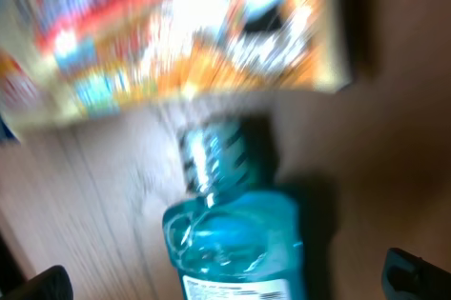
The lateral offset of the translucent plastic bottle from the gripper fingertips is 0.7 centimeters right.
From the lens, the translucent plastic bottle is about 14.6 centimeters away.
